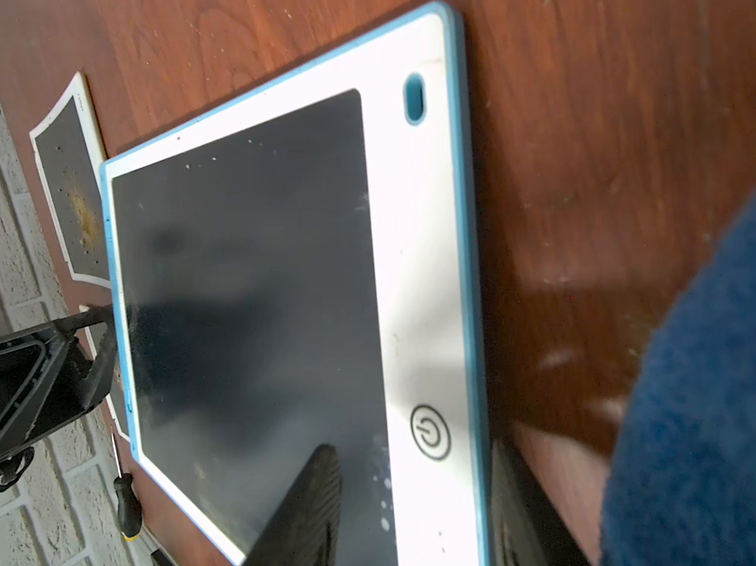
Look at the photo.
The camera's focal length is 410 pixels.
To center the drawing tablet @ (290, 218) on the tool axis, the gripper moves 4.6 centimetres to the left and 3.4 centimetres up.
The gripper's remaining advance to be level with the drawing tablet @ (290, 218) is 6.1 centimetres.
